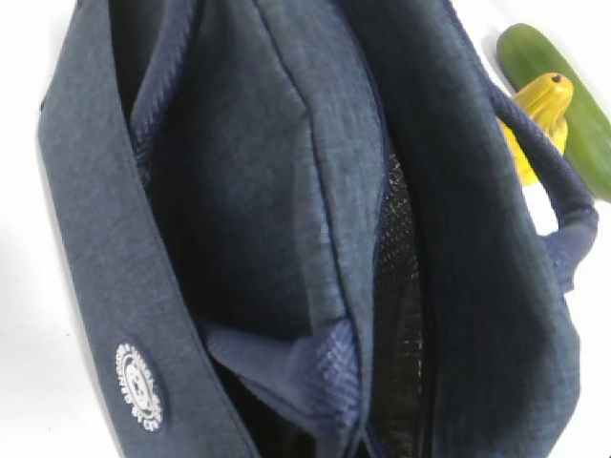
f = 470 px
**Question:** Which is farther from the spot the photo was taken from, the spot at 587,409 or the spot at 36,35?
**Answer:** The spot at 587,409

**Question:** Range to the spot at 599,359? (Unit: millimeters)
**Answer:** About 380 millimetres

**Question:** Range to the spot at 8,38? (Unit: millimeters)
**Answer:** About 293 millimetres

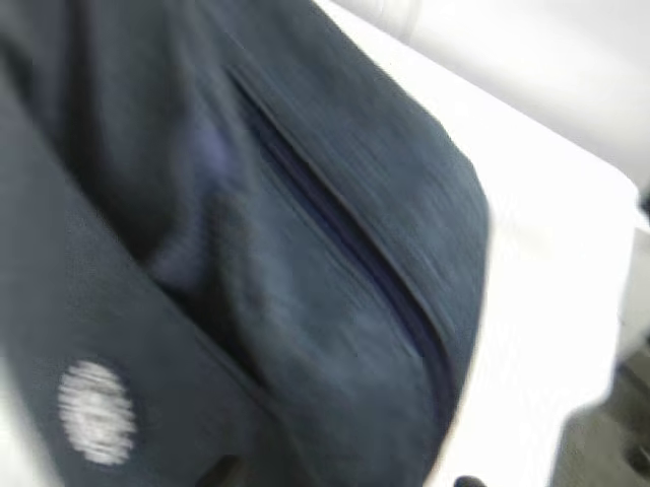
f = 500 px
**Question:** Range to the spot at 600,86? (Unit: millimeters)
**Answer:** About 594 millimetres

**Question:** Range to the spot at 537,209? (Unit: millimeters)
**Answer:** About 529 millimetres

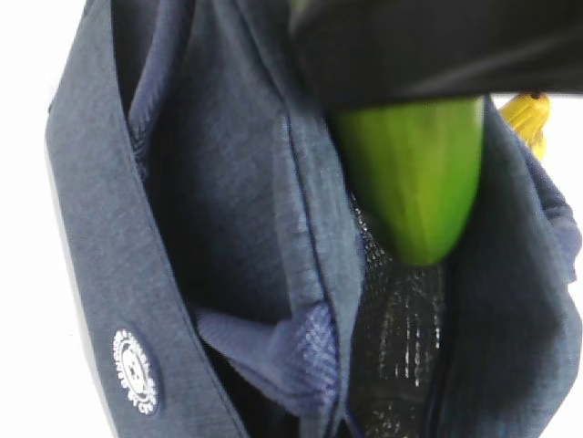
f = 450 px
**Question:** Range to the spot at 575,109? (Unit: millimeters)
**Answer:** About 482 millimetres

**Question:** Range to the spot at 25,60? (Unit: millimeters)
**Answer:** About 298 millimetres

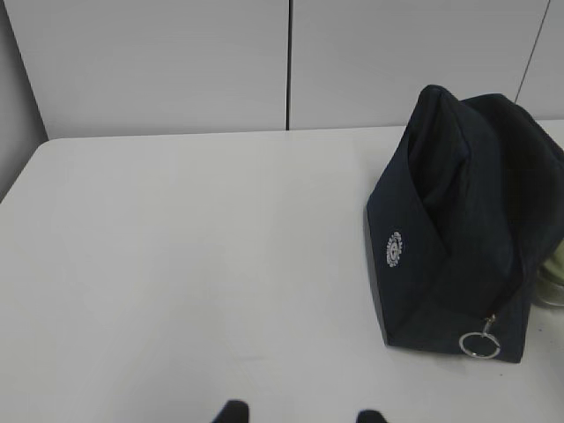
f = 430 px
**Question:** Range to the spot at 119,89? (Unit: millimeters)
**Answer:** About 659 millimetres

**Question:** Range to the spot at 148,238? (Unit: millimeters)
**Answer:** About 513 millimetres

